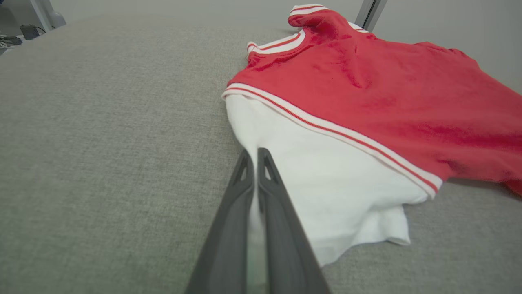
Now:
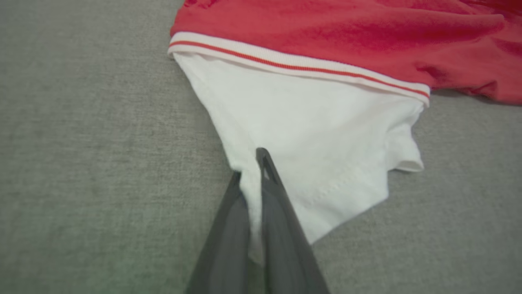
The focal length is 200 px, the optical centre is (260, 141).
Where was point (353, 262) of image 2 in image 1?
out of view
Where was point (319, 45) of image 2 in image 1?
[365, 113]
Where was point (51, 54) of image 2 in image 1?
[161, 104]
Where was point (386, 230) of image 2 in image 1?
[424, 279]
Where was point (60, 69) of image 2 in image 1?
[169, 117]
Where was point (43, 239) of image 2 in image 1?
[163, 248]
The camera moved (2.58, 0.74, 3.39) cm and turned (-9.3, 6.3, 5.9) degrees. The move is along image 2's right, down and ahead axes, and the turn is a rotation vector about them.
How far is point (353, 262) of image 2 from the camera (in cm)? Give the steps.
In image 1: out of view, so can't triangulate
Estimated depth ≈ 8.2 cm
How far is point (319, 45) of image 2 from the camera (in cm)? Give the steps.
In image 1: (365, 113)
Lens distortion: small
Corrected for the turn = (365, 113) rotated by (9.3, -6.3, -5.9) degrees = (337, 72)
Parallax in y = 72 − 45 = 27 px
Pixels from centre = 72 − 141 = -69 px
Depth = (focal length × move down − pixels from centre × move ahead) ÷ parallax = (200 × 0.74 − (-69) × 3.39) ÷ 27 = (148 − (-233.91)) ÷ 27 = 381.91 ÷ 27 = 14.1 cm
